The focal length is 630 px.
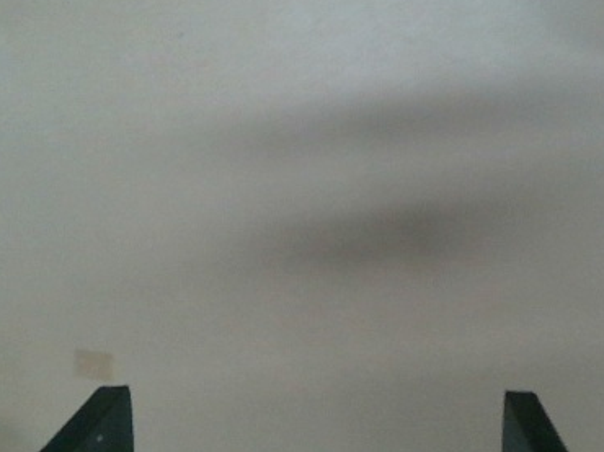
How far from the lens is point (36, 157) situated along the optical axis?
0.474 m

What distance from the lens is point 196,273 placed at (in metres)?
0.480

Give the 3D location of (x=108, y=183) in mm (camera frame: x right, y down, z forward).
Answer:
(-139, -32, 472)

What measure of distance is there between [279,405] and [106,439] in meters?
0.368

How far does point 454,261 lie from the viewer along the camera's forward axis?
449mm

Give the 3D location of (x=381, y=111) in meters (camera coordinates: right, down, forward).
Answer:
(0.055, -0.079, 0.429)

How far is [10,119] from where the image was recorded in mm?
470

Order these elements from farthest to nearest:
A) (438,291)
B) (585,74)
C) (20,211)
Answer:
(20,211)
(438,291)
(585,74)

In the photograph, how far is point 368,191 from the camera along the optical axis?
0.445 meters

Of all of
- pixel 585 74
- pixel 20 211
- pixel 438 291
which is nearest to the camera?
pixel 585 74

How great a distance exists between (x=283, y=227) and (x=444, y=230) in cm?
11.6

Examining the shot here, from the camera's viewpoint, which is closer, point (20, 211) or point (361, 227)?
point (361, 227)

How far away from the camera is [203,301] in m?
0.486

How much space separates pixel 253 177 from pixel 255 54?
8.6 cm

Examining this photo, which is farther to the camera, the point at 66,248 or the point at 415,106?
the point at 66,248

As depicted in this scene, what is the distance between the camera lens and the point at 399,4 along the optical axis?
1.339 feet

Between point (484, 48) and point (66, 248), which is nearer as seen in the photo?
point (484, 48)

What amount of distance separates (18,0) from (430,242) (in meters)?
0.334

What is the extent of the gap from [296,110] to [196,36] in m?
0.085

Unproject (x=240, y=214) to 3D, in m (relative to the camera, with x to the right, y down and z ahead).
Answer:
(-0.043, -0.009, 0.463)

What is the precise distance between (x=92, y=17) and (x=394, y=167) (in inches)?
9.20

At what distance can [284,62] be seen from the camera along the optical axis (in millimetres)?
430

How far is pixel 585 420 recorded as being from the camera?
18.40 inches
